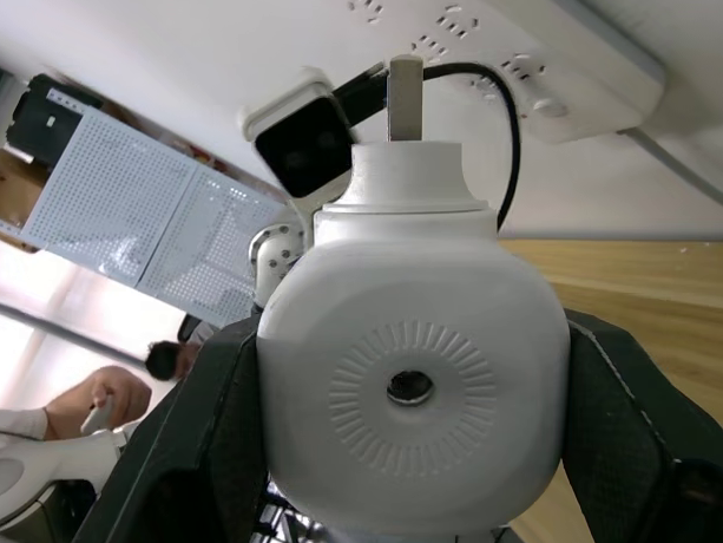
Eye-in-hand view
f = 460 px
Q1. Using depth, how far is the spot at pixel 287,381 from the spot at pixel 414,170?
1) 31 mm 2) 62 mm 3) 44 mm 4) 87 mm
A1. 3) 44 mm

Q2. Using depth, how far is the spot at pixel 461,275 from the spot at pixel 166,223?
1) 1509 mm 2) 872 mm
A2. 1) 1509 mm

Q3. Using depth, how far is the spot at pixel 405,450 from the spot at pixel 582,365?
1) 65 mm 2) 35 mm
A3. 2) 35 mm

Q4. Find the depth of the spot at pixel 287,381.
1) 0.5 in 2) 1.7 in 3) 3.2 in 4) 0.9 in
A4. 3) 3.2 in

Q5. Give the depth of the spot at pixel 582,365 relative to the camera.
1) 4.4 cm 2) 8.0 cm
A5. 2) 8.0 cm

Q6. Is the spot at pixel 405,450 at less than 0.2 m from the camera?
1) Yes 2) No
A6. 1) Yes

